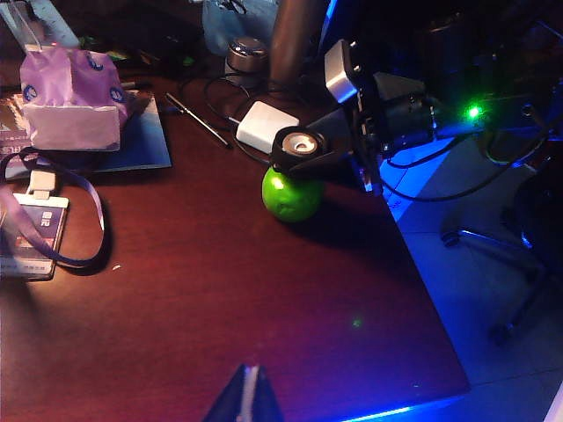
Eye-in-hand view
**how far is the glossy green apple @ (292, 196) in front of gripper along the direction its pointing**
14.7 in

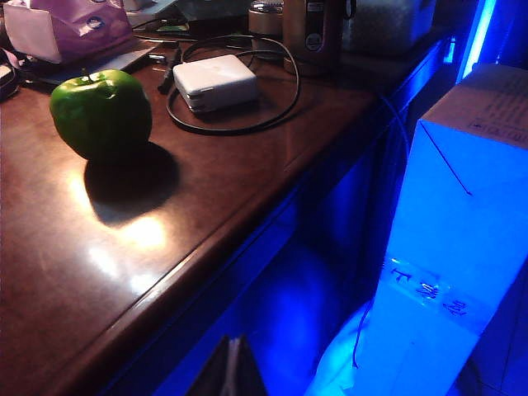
**how far is the white power brick @ (215, 80) in front of gripper along the direction its pointing**
13.8 in

